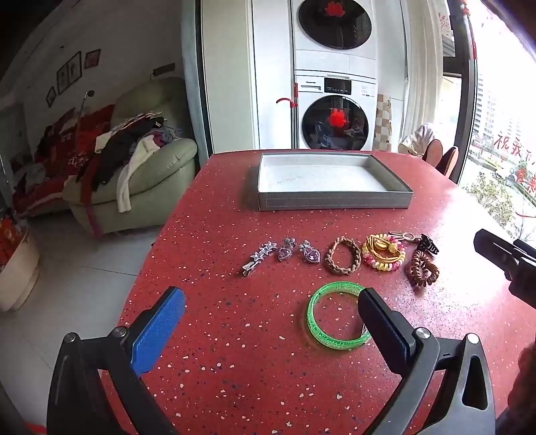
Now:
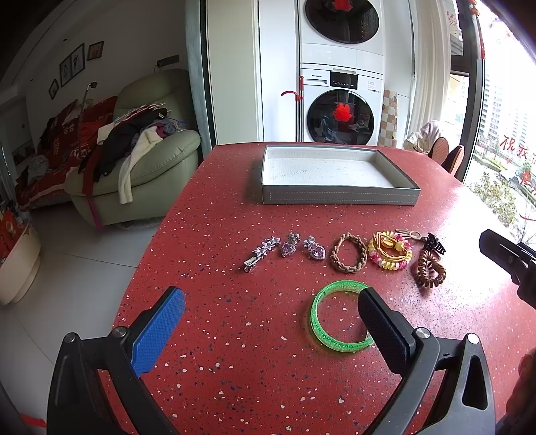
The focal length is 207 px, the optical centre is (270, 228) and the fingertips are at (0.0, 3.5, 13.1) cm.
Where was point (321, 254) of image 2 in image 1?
[316, 257]
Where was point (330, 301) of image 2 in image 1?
[326, 302]
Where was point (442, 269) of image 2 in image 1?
[435, 268]
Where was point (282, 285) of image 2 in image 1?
[280, 288]
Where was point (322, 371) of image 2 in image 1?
[319, 368]
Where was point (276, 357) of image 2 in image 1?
[275, 356]
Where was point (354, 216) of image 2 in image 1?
[349, 221]
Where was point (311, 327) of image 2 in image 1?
[308, 326]
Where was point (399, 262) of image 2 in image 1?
[392, 263]
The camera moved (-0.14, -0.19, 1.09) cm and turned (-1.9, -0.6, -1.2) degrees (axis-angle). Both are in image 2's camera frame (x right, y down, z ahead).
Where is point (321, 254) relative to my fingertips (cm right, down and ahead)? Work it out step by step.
Same point in image 1: (316, 257)
Lens distortion: small
Without the rotation = (316, 257) rotated by (1.9, 0.6, 1.2) degrees = (318, 251)
Shift in x = 318 - 321 = -3 px, too small to triangulate
Estimated depth ≈ 23.7 cm
Right of the camera ≈ 6.0 cm
Down from the camera ≈ 3.0 cm
From the fingertips = (right, down, depth) - fingertips = (6.0, 3.0, 23.7) - (0.0, 3.5, 13.1) = (6.0, -0.5, 10.6) cm
Between the fingers? no
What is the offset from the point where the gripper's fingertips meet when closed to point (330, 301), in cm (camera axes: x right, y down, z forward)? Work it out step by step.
Same point in image 1: (326, 302)
Lens distortion: small
Without the rotation = (326, 302) rotated by (1.9, 0.6, 1.2) degrees = (326, 296)
Shift in y = 296 - 301 = -5 px, too small to triangulate
Estimated depth ≈ 19.5 cm
Right of the camera ≈ 6.2 cm
Down from the camera ≈ 7.4 cm
From the fingertips = (right, down, depth) - fingertips = (6.2, 7.4, 19.5) - (0.0, 3.5, 13.1) = (6.2, 3.9, 6.4) cm
Between the fingers? no
